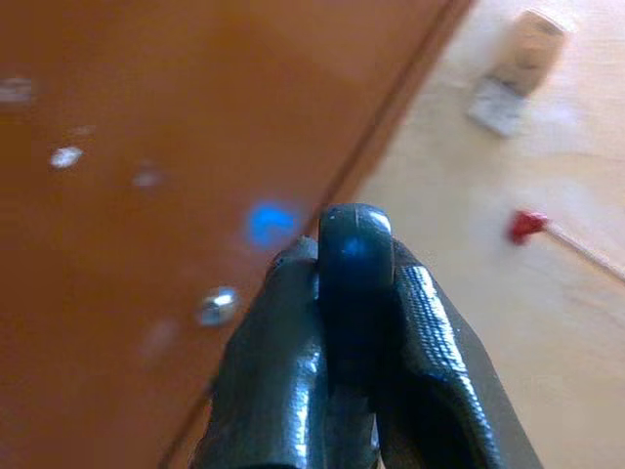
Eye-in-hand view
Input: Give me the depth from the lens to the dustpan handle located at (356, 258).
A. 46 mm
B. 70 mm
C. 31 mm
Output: B.
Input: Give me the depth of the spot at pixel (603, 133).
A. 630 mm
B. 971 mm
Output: A.
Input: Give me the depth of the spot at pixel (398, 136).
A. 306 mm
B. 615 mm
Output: B.
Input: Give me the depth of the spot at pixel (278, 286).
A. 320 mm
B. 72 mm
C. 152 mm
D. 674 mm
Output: B.
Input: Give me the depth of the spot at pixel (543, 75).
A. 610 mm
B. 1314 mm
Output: A.
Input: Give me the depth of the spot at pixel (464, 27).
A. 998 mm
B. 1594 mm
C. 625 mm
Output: C.
